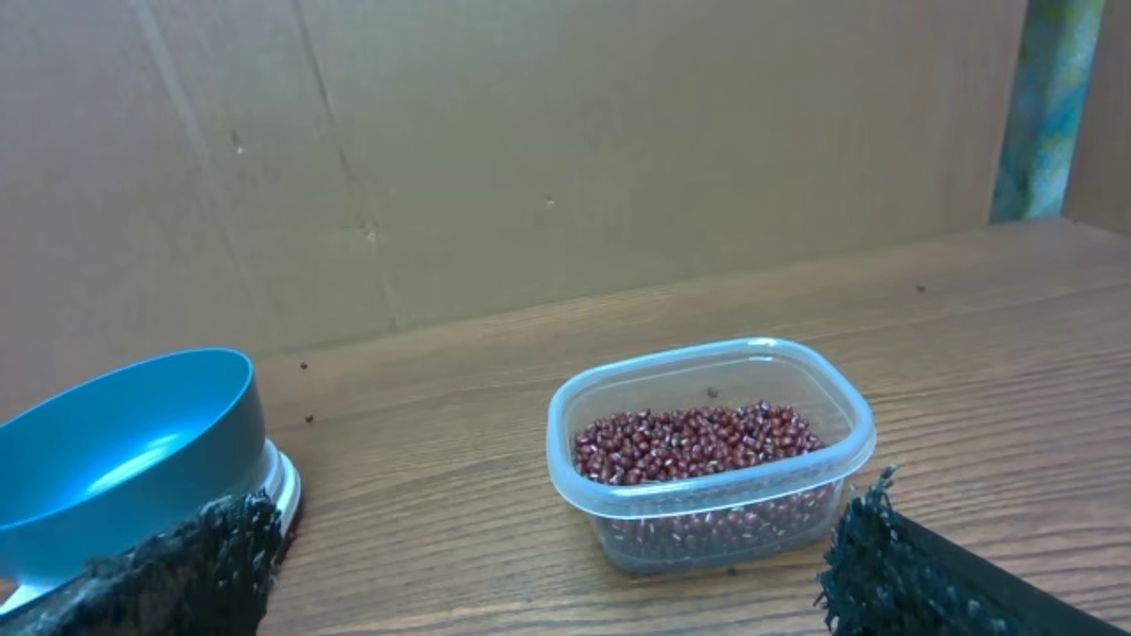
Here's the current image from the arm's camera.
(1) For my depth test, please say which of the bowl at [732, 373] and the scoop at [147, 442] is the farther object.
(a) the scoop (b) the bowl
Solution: a
